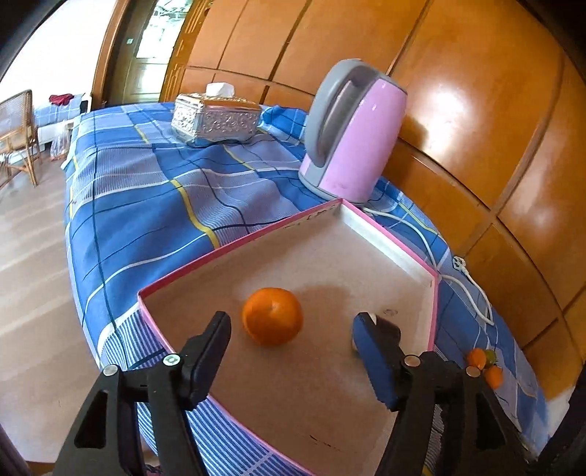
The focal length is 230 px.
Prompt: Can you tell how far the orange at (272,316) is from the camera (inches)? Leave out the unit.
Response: 5.5

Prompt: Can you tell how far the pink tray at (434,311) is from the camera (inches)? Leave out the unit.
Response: 8.4

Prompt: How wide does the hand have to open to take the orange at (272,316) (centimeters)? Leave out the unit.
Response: 4.1

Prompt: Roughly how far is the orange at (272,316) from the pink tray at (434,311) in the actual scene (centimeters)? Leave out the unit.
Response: 19.2

